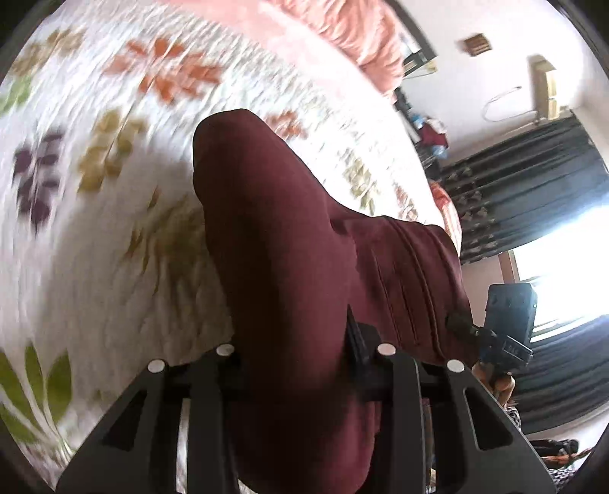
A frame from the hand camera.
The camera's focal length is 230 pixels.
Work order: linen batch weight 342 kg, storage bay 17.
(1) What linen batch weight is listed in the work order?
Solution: 342 kg
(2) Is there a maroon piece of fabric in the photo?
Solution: Yes, a maroon piece of fabric is in the middle of the photo.
(3) So is point (321, 108) further from the camera than 70 cm, would you say? Return a boolean.
Solution: False
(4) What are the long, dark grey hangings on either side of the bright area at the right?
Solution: Curtains
(5) Which is the more distant of the spot near (289, 266) and point (281, 158)? Use a full sentence.
Solution: In terms of distance to the camera, between the spot near (289, 266) and point (281, 158) the larger belongs to point (281, 158).
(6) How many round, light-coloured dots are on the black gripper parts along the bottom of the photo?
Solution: There are four light-coloured dots.
